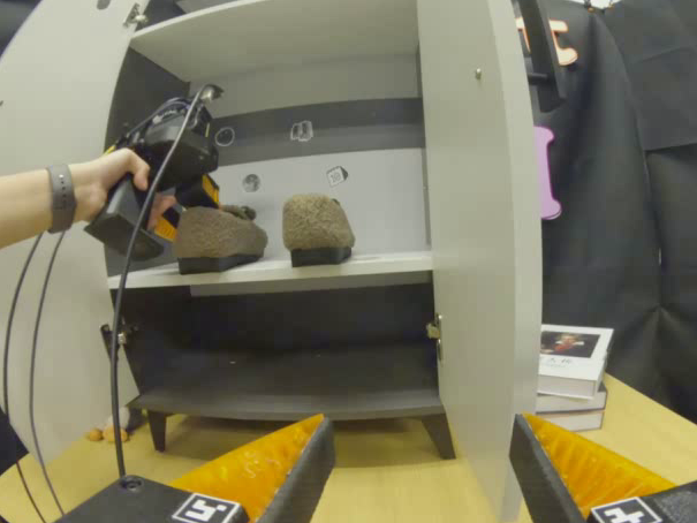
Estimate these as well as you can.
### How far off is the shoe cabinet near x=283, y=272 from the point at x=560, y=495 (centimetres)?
37.9 cm

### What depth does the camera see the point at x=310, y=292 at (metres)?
0.677 m

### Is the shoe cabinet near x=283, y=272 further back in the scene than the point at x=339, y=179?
no

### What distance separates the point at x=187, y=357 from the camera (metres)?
0.605 m

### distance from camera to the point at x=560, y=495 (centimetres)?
6.9 cm

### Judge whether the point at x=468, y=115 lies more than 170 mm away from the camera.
yes

